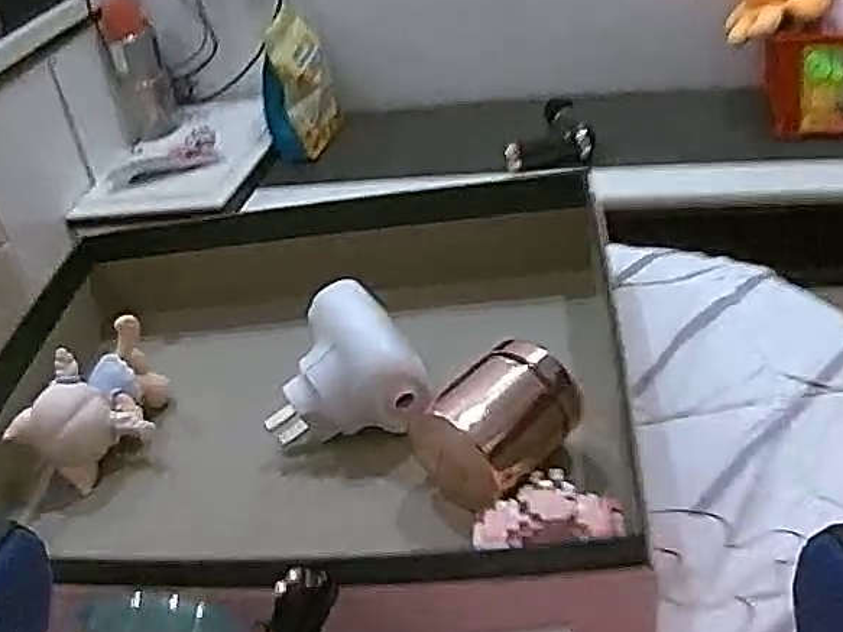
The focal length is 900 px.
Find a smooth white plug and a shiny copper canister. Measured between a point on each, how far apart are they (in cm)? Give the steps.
Smooth white plug: at (357, 381), depth ≈ 35.2 cm
Shiny copper canister: at (518, 407), depth ≈ 32.2 cm
Difference in the image plane ≈ 6.1 cm
Depth difference = 35.2 − 32.2 = 3.0 cm
Distance = √(difference in the image plane² + depth difference²) = √(6.1² + 3.0²) = 6.8 cm
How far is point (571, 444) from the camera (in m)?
0.35
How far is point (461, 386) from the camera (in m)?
0.33
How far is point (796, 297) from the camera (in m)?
0.40
